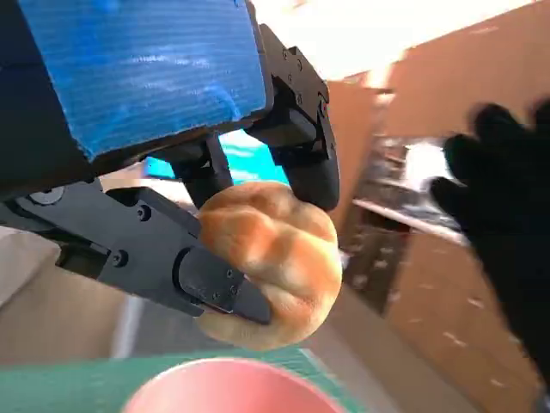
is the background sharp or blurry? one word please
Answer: blurry
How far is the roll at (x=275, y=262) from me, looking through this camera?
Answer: 0.15 m or so.
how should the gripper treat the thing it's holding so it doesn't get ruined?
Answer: keep the grip light and steady so it doesn't get squashed or torn.
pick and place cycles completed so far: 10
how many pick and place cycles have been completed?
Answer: 10 cycles
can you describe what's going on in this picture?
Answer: a black robotic hand with blue tape on it is gripping something round and golden brown above a pink, rounded object on a green surface. another dark hand shows up on the right side. the room behind is blurry, with brown panels and a bright light overhead.
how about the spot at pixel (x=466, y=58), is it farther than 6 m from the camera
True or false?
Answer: false
